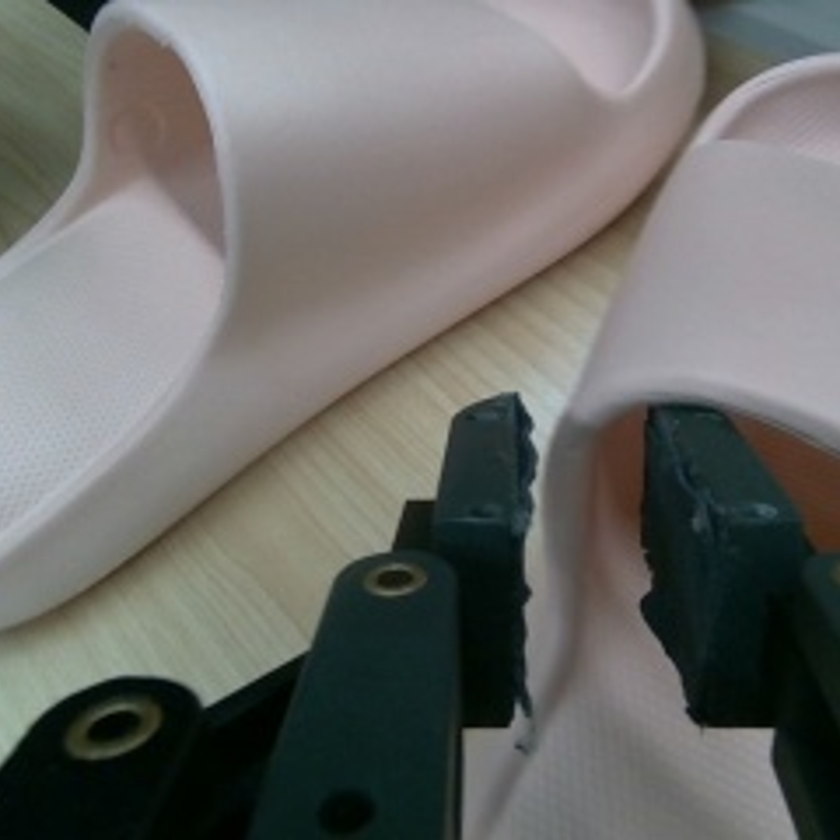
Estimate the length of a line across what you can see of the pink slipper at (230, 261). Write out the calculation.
True span ≈ 9.8 cm
Opposite edges: (89, 59), (327, 400)
Span in the image = √((327 − 89)² + (400 − 59)²) = 416 px
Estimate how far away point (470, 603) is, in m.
0.08
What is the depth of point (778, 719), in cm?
7.7
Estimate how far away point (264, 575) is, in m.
0.18
